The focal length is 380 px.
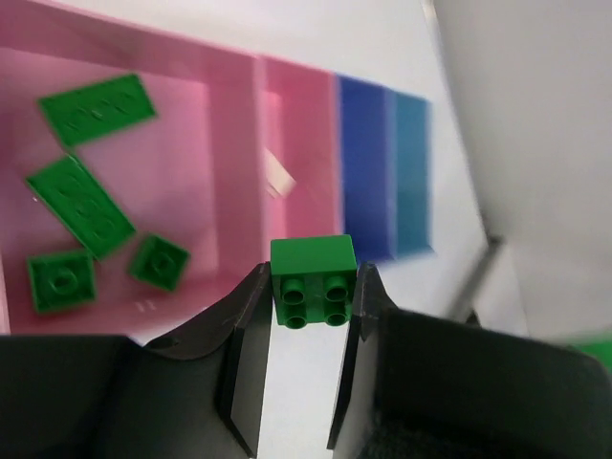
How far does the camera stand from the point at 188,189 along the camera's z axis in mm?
289

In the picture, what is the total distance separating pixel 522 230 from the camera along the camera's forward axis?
0.71 metres

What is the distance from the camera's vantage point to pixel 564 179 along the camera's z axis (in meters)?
0.61

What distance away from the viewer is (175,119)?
0.28 m

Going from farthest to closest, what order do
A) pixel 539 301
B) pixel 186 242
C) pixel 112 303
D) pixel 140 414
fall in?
pixel 539 301 → pixel 186 242 → pixel 112 303 → pixel 140 414

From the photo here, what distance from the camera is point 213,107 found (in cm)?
28.7

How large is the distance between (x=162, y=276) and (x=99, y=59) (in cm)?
14.6

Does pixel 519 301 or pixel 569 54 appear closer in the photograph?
pixel 569 54

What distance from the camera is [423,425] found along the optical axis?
0.03 metres

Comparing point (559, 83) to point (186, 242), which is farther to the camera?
point (559, 83)

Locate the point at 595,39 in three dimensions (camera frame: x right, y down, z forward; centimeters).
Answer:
(37.6, -25.2, 48.5)

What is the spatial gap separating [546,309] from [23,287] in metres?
0.89

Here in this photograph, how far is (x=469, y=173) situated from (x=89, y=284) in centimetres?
59.4

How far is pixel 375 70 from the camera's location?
448 millimetres

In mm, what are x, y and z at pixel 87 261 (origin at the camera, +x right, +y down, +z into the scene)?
(-134, 17, 228)

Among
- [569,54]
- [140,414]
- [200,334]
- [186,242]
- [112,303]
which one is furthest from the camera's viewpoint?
[569,54]

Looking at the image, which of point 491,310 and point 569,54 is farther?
point 491,310

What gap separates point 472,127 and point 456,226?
0.18 meters

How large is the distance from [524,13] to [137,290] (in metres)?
0.60

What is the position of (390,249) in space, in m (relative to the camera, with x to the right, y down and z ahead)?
(0.082, 0.015, 0.363)

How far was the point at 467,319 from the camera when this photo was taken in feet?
2.05

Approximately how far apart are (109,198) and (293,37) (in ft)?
0.76

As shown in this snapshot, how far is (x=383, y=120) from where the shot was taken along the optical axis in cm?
35.2
